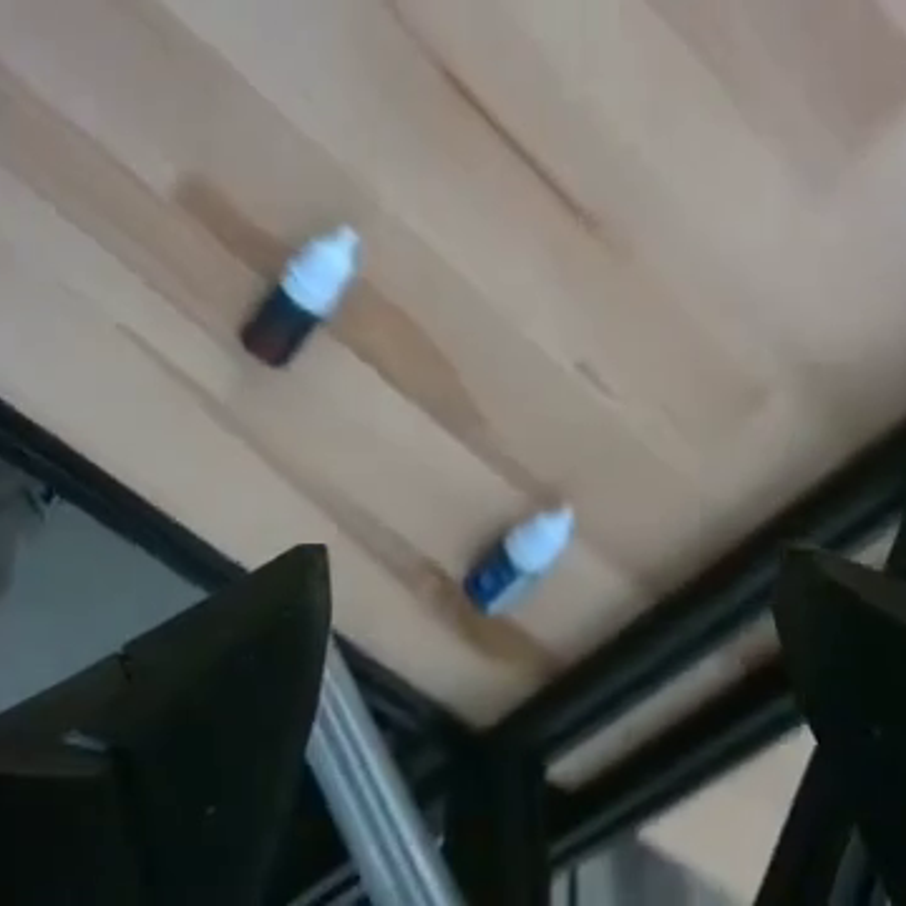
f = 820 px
how much do i slide the jaws over and up or down so they're lined up on the small bottle at pixel (315, 278)
Answer in centimetres. Round it. Answer in a sentence.
Answer:
To aim the arm at the small bottle at pixel (315, 278), jog it 6 centimetres left and 2 centimetres up.
Can you tell how far the small bottle at pixel (315, 278) is from the camera? Answer in centimetres. Round it. Answer in a sentence.
Answer:
Relative to the camera, the small bottle at pixel (315, 278) sits at a depth of 24 centimetres.
